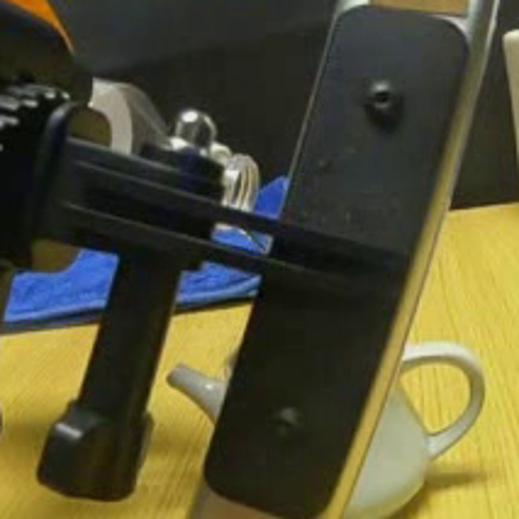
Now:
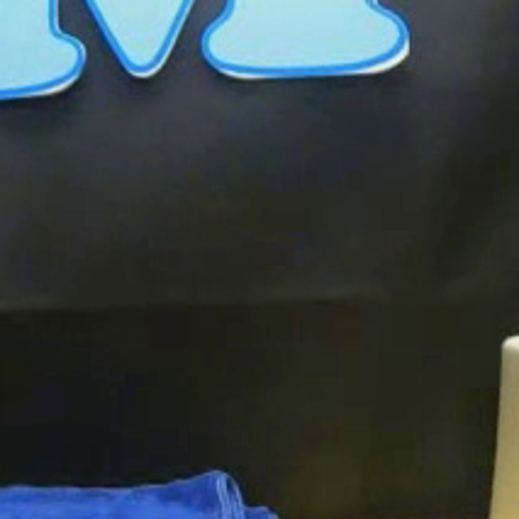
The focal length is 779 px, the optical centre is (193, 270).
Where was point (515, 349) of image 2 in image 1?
[511, 40]
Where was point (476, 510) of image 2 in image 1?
[511, 191]
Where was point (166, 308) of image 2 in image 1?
[219, 56]
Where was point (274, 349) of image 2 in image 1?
[316, 76]
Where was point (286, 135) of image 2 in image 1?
out of view
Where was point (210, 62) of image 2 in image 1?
out of view
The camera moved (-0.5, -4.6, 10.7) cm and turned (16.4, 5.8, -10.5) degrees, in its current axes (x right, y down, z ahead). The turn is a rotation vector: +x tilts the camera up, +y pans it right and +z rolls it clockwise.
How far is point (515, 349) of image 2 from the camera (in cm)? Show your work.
In image 1: (511, 40)
Lens distortion: too large to triangulate
Depth by eye ~ 45.0 cm
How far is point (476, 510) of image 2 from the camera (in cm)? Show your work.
In image 1: (511, 191)
Lens distortion: too large to triangulate
Depth by eye ~ 52.6 cm
